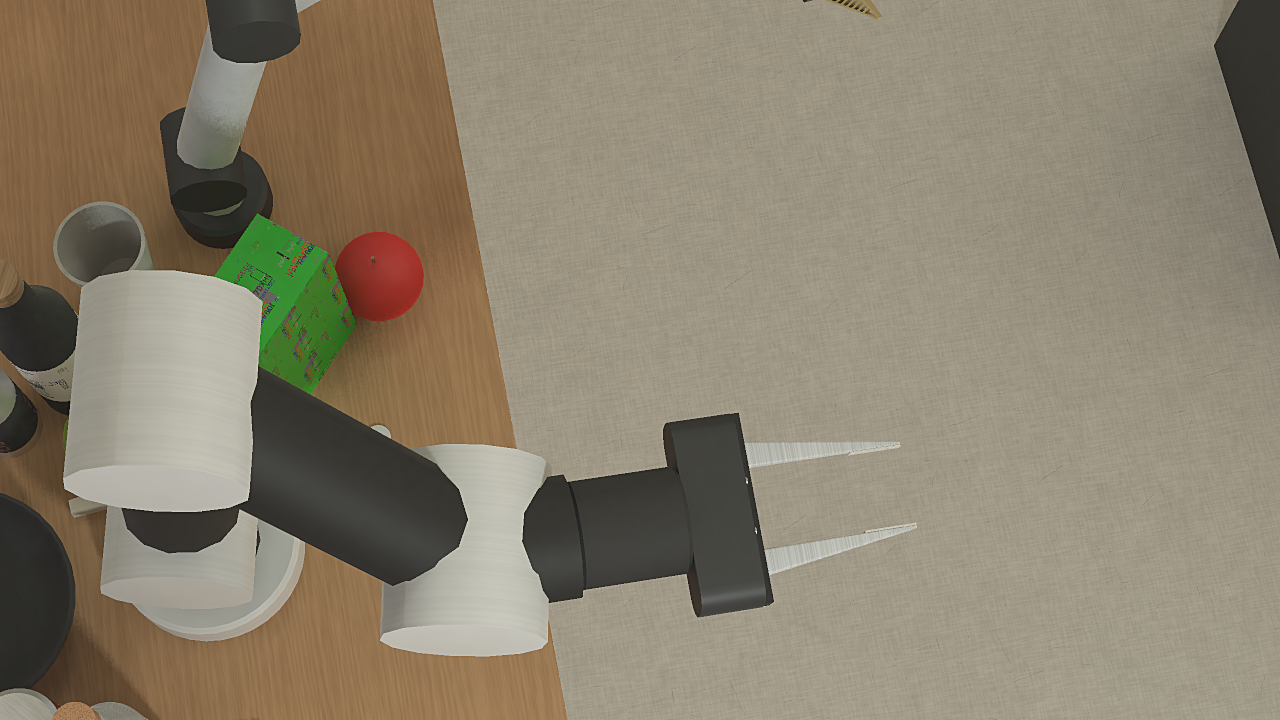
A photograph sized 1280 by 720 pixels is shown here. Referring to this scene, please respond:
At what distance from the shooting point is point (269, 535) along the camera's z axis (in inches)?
65.62

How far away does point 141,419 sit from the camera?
124.6 cm

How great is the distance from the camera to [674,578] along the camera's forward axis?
2.634 meters

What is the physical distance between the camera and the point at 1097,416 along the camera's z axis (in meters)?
2.695

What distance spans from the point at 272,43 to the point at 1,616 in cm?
51.8

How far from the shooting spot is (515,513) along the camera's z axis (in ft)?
4.607

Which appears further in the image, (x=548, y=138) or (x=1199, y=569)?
(x=548, y=138)

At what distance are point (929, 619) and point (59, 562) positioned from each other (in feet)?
4.084

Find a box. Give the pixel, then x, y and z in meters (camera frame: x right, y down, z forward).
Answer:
(291, 301), at (-0.253, -0.042, 1.590)

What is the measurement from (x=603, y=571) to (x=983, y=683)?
1.267 m

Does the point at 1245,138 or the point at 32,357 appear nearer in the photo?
the point at 32,357

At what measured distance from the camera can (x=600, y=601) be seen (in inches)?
103.35

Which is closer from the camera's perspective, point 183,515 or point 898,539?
point 183,515

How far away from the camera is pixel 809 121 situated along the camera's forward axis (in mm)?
2819

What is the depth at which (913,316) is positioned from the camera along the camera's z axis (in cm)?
273.6

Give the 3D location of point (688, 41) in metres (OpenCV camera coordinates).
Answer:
(0.063, -0.415, 2.855)

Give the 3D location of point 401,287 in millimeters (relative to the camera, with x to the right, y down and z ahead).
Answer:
(-186, -56, 1708)

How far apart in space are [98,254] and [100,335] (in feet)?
1.632
